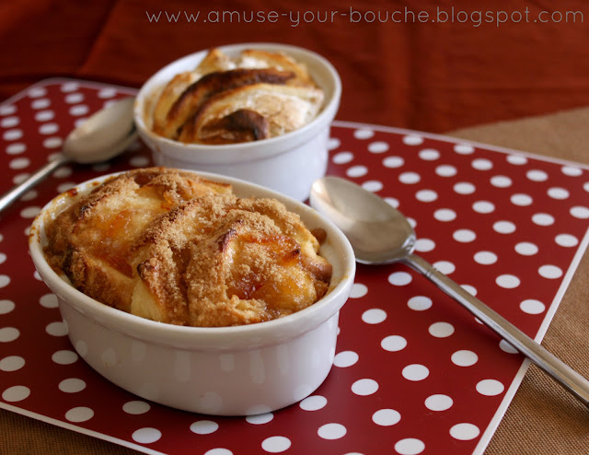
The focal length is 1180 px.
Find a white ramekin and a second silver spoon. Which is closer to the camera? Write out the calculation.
White ramekin: at (209, 352), depth ≈ 38.9 cm
Second silver spoon: at (398, 246), depth ≈ 47.5 cm
Depths: 38.9 < 47.5
Closer: white ramekin
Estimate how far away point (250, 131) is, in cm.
50.4
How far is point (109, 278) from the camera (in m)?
0.407
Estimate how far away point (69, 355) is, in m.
0.439
